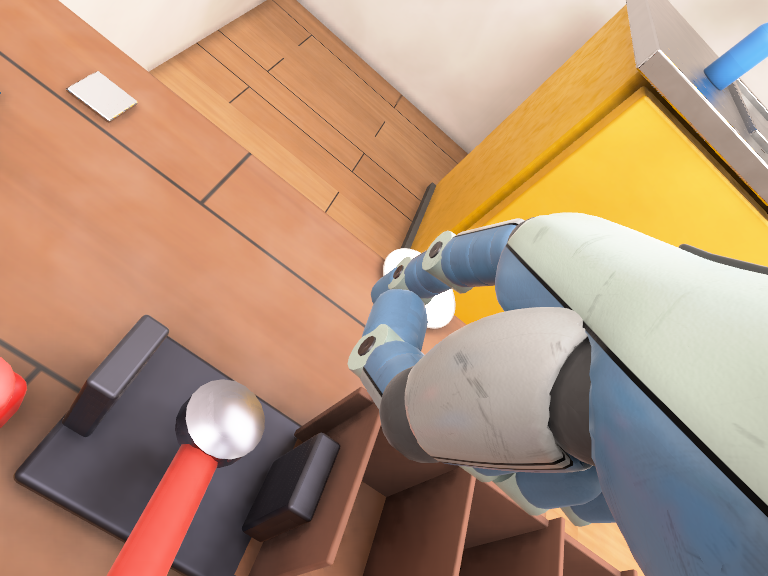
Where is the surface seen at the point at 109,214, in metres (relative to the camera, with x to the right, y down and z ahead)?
(-0.142, -0.038, 0.285)

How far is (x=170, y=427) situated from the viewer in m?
0.241

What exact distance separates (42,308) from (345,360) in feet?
0.519

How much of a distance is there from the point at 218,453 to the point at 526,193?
1.166 meters

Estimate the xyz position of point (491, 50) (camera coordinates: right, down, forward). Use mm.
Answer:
(402, -888, 2055)

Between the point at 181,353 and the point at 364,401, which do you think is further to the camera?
the point at 181,353

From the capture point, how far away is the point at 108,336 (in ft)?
0.831

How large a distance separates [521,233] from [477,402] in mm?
43

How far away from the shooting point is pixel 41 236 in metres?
0.258

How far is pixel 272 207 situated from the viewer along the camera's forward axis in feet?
1.171

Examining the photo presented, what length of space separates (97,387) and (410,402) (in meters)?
0.140

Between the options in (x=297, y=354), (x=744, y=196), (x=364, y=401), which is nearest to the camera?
(x=364, y=401)

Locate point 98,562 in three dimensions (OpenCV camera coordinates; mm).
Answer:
(-108, 104, 209)

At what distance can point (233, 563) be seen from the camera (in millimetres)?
229

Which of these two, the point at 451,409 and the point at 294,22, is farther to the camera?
the point at 294,22

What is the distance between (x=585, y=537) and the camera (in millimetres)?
1584

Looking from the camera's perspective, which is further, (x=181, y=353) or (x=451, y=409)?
(x=181, y=353)

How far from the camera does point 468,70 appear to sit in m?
2.125

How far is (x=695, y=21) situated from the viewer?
181.8 centimetres

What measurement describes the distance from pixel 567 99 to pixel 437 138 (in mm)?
921

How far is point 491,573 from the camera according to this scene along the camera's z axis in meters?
0.273

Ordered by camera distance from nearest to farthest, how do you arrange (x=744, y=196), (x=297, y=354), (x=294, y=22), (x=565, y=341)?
(x=565, y=341), (x=297, y=354), (x=744, y=196), (x=294, y=22)

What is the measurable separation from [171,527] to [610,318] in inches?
6.22
